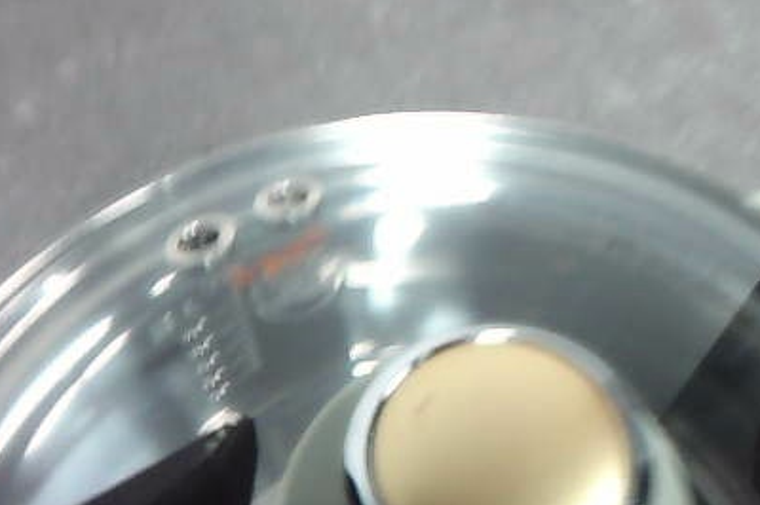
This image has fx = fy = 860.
Q1. Relative to my fingertips, how far to the side is the lid at [249, 283]? Answer in a sentence.
A1. Relative to the jaws, the side-to-side position of the lid at [249, 283] is 6.5 centimetres left.

Q2. What's the camera's distance to the lid at [249, 283]? Answer in a sentence.
A2. The lid at [249, 283] lies at roughly 21.6 centimetres from the camera.

